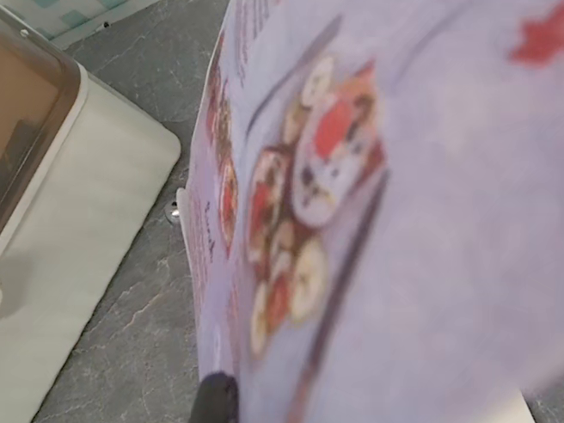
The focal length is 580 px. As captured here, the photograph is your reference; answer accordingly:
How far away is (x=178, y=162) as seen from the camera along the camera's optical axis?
19.58 inches

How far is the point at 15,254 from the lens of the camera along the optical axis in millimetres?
407

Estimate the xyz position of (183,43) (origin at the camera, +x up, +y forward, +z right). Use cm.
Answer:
(15.2, 53.1, -9.6)

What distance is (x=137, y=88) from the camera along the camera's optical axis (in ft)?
1.803

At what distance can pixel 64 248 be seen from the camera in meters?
0.439

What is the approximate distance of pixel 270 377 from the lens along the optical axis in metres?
0.079

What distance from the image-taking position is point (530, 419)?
0.337m

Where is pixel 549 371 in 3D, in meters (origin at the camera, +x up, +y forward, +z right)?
(-0.013, 0.059, 0.024)

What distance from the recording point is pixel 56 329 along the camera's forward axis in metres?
0.478

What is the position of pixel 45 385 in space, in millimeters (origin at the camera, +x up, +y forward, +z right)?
(-130, 504, -200)

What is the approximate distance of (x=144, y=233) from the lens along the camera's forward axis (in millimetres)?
499

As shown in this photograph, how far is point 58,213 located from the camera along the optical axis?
41.8cm
